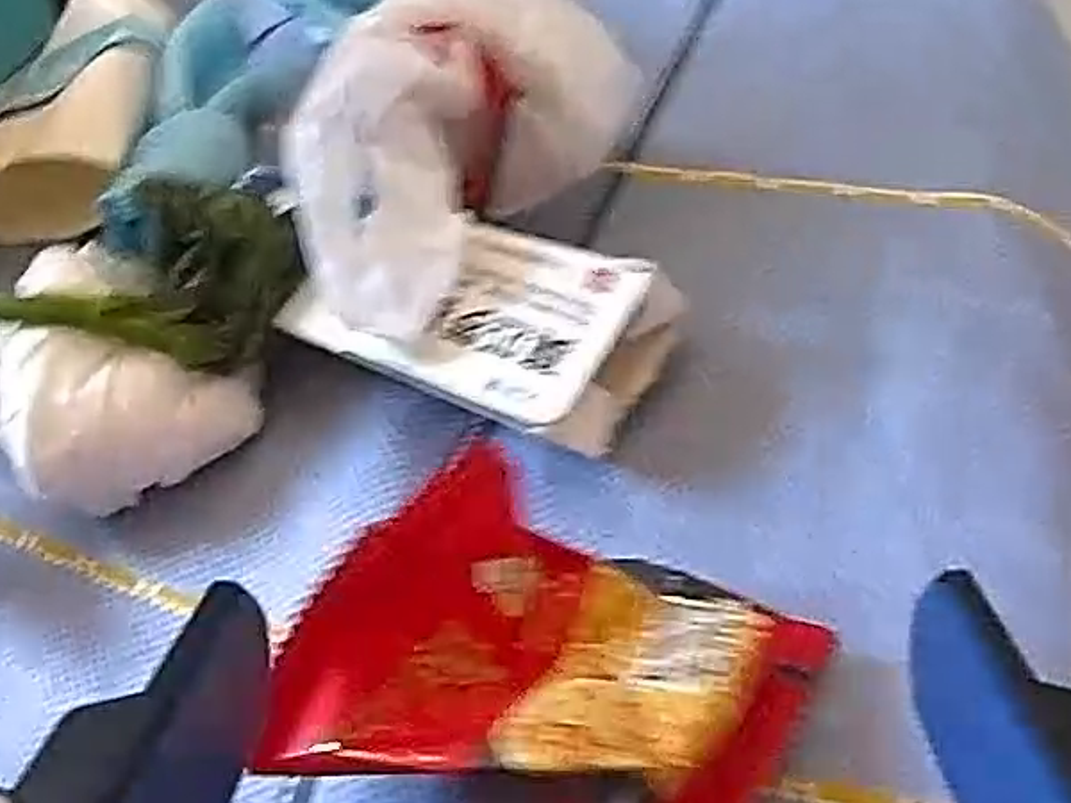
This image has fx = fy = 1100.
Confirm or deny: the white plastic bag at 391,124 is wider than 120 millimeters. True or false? False.
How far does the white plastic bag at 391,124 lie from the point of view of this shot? Maybe 229 millimeters.
